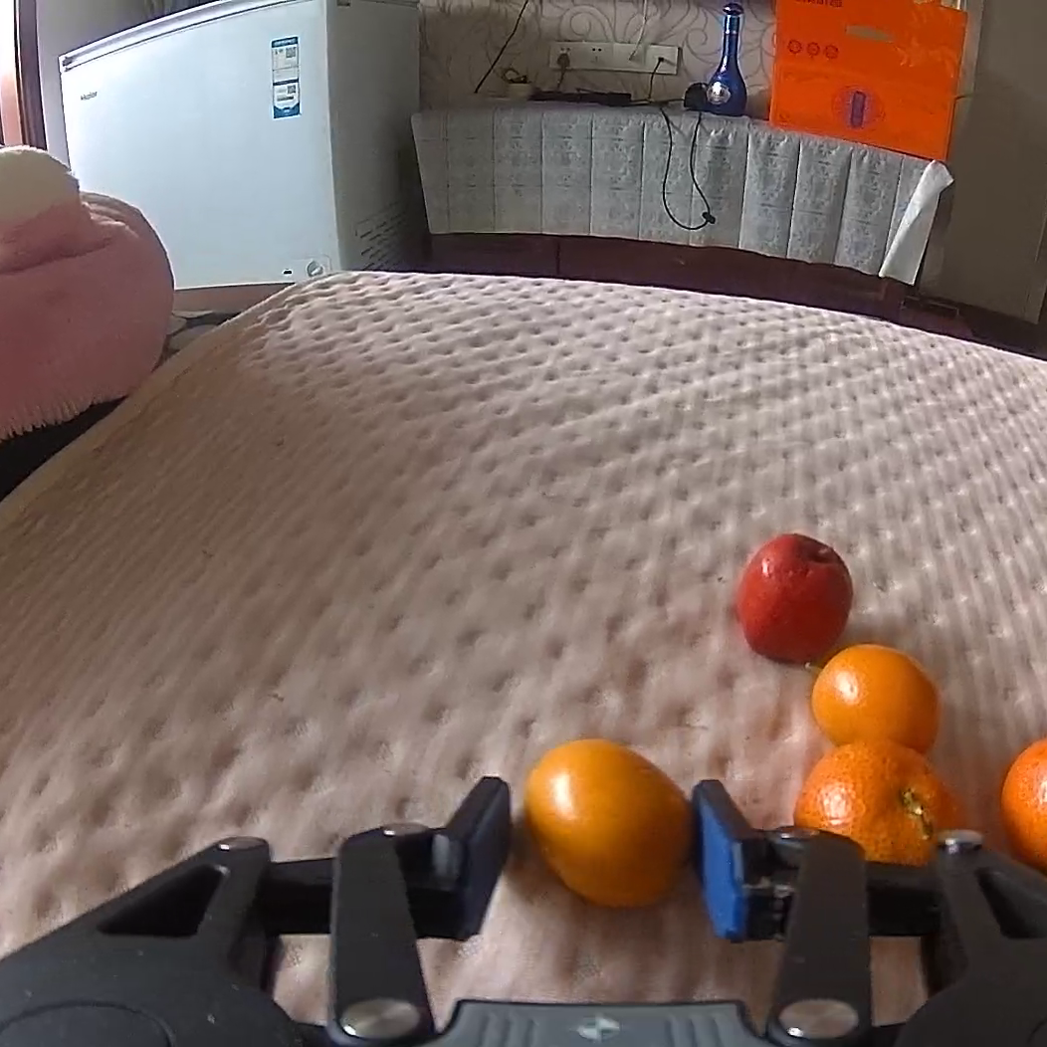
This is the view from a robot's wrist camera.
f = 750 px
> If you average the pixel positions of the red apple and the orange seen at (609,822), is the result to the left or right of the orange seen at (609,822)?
right
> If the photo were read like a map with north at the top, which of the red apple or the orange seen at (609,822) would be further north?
the red apple
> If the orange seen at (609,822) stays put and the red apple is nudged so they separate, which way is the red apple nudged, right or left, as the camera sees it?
right
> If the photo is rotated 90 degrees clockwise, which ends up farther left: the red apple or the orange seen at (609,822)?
the orange
